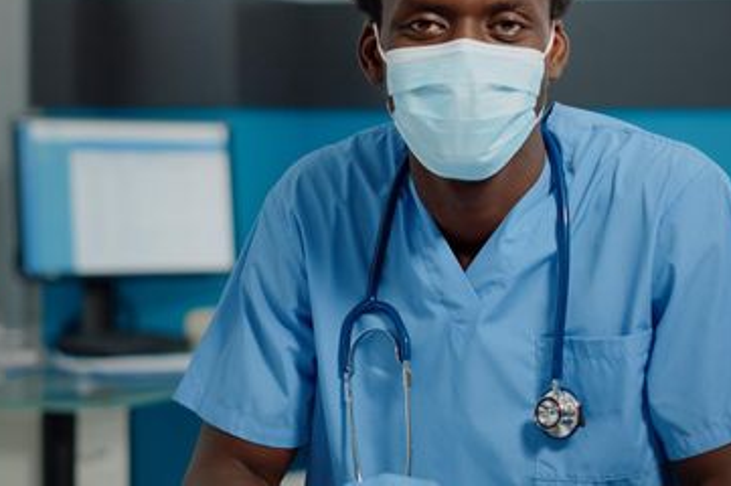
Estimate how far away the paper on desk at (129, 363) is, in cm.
271.3
